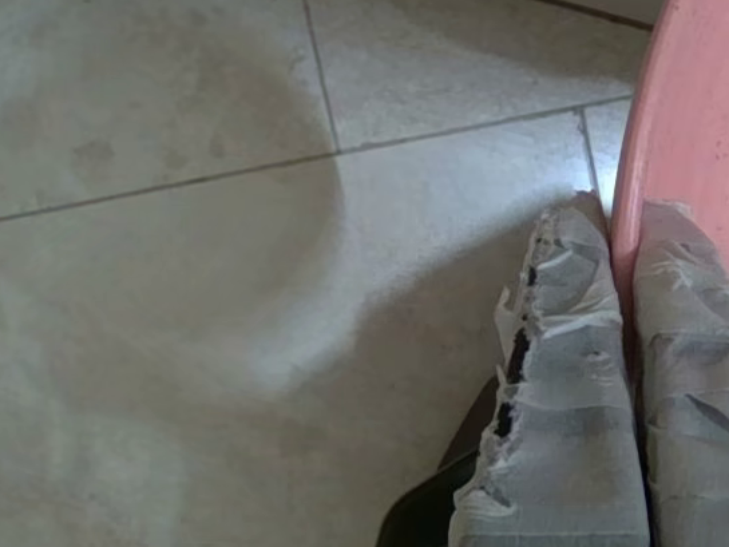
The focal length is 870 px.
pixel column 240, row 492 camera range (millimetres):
671
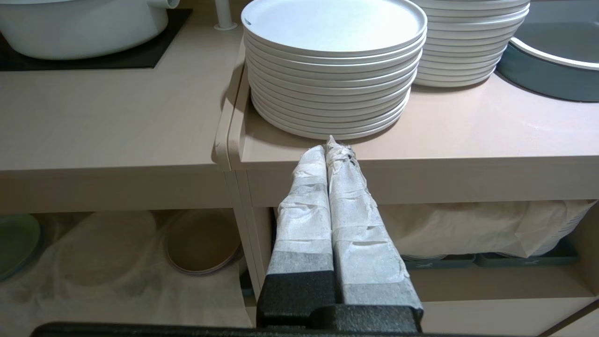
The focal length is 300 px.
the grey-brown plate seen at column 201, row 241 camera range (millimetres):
759
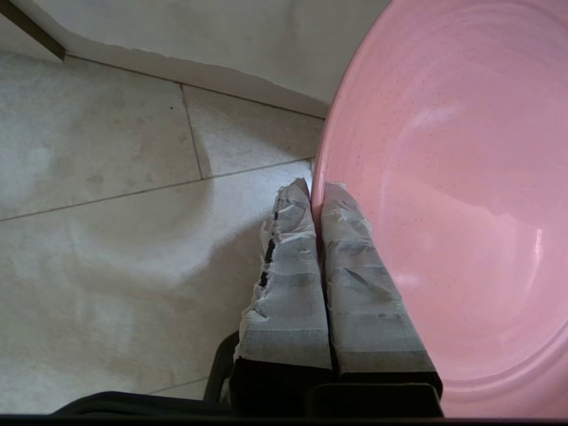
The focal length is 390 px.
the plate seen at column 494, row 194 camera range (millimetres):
173
